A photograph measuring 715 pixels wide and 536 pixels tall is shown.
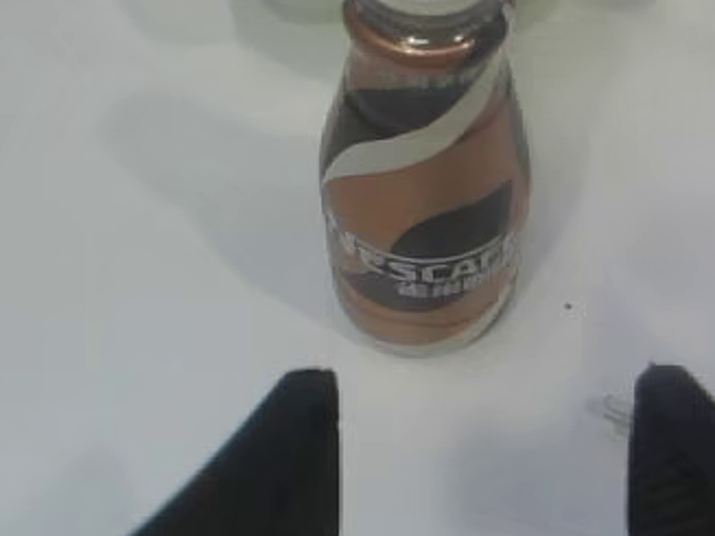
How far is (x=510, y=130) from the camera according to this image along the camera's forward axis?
10.11 inches

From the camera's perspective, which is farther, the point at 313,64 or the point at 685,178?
the point at 313,64

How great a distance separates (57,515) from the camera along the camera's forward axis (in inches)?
12.68

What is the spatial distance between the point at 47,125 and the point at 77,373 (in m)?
0.096

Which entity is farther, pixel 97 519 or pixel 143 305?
pixel 143 305

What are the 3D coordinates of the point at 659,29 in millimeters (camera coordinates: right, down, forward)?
(115, -90, 395)

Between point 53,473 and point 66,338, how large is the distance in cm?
4.2

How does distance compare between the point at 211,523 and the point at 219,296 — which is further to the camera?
the point at 219,296

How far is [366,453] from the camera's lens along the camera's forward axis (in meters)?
0.324

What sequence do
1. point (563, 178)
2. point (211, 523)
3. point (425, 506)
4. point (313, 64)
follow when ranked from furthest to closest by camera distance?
point (313, 64), point (563, 178), point (425, 506), point (211, 523)

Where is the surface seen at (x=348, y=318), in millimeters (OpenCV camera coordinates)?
(-3, 16, 344)

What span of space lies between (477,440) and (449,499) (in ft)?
0.063

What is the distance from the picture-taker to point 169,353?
343 millimetres

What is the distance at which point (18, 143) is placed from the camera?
38.3 cm

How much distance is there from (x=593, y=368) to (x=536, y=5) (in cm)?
15.0

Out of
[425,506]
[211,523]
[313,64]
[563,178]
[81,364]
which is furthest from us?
[313,64]

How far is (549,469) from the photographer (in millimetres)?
319

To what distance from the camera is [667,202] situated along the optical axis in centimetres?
35.9

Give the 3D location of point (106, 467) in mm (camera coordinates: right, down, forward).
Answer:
(-72, 56, 328)

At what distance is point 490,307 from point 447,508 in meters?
0.058

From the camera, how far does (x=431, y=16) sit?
8.35 inches

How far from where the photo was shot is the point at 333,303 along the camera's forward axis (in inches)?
13.68

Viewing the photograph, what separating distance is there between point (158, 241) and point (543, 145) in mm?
135
